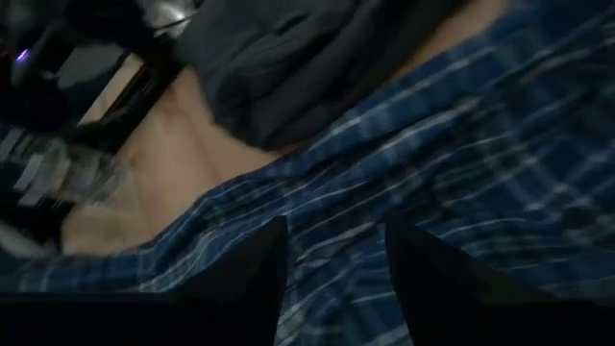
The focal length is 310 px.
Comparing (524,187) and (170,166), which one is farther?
(170,166)

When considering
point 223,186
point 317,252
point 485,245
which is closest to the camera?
point 485,245

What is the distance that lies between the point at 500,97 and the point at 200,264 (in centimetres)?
31.6

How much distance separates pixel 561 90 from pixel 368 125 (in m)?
0.13

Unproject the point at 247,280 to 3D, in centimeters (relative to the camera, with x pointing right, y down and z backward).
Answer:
(-1.2, 2.1, -6.2)

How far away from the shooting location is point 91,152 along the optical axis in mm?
475

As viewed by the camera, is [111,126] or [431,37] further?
[111,126]

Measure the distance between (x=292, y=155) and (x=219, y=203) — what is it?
0.10m

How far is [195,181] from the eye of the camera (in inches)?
15.74

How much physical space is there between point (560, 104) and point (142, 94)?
1.709ft

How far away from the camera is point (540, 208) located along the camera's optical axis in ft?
0.64

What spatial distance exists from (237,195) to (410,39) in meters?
0.22

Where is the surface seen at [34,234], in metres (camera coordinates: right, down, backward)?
(-0.455, 0.100, -0.513)

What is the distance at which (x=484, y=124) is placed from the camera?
22.0 centimetres

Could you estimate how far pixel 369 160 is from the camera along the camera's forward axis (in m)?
0.24

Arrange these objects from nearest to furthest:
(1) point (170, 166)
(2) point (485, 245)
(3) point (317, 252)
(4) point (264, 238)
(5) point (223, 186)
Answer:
(4) point (264, 238) → (2) point (485, 245) → (3) point (317, 252) → (5) point (223, 186) → (1) point (170, 166)

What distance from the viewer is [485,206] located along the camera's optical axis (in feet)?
0.70

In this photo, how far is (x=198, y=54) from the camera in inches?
13.30

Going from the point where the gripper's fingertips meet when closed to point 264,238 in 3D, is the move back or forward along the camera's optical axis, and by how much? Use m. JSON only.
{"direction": "back", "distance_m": 0.024}

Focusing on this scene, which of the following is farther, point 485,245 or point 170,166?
point 170,166

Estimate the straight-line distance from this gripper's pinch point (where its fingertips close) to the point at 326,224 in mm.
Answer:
147

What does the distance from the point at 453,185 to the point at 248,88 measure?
187mm

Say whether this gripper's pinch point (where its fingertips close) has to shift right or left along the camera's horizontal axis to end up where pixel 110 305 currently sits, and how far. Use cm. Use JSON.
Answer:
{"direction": "left", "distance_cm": 3.3}

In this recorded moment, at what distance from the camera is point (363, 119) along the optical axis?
0.830 ft

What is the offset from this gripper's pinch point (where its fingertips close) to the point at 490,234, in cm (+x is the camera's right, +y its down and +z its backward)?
(10.1, 1.8, -7.9)

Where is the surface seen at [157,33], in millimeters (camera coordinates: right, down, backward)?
(-220, -208, -453)

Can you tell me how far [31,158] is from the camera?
39.4 cm
